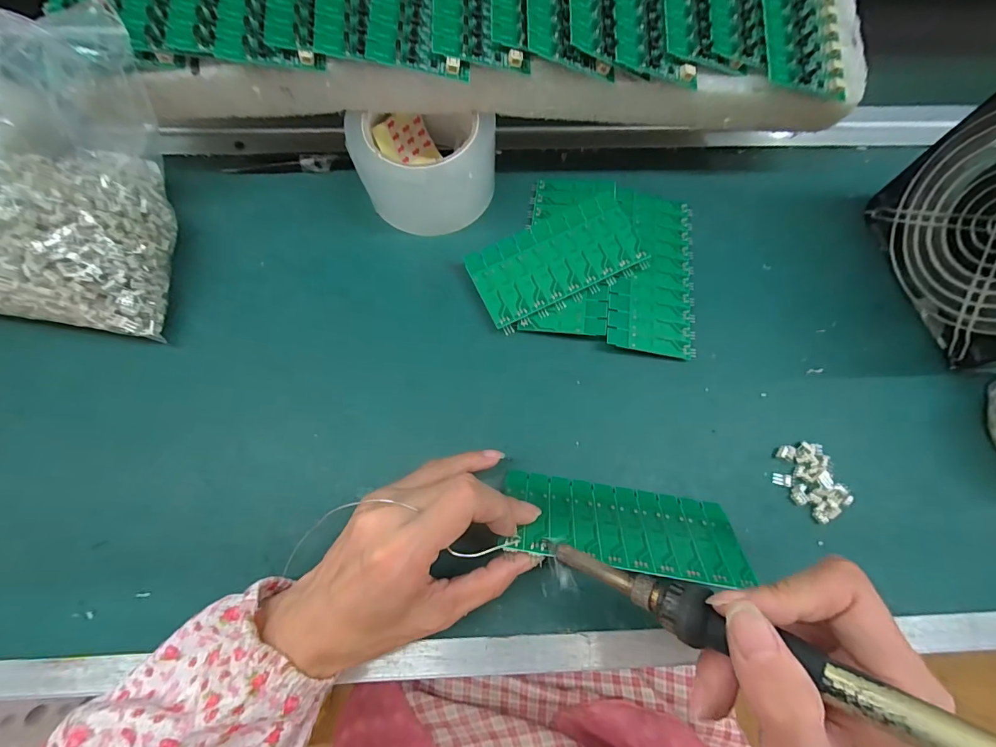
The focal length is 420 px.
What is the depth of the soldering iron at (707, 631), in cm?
14.4
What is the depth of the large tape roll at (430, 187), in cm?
31.9
